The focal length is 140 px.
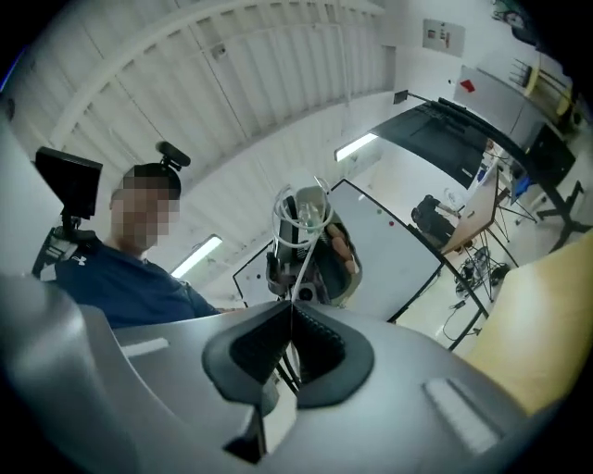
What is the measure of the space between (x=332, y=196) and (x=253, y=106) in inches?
52.87

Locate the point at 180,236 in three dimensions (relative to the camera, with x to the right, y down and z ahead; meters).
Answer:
(-1.716, 0.065, 1.773)

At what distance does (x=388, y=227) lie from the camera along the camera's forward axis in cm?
76.9

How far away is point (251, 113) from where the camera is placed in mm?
1239

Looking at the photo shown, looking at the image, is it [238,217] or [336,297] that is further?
[238,217]

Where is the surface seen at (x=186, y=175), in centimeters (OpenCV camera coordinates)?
(-122.9, -65.1, 131.0)

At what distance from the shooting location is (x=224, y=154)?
141.6 cm

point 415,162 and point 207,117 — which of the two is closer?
point 207,117

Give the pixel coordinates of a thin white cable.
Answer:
(302, 269)

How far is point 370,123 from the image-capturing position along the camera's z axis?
7.237 feet

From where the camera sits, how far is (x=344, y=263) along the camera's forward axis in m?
0.156

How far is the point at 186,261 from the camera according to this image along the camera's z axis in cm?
164.9

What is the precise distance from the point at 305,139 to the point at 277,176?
703 mm

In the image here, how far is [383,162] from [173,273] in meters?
4.905

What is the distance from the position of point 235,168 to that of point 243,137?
1.288ft

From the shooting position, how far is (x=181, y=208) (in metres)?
1.524

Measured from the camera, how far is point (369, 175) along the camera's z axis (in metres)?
3.544

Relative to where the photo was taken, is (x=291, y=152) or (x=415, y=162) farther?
(x=415, y=162)
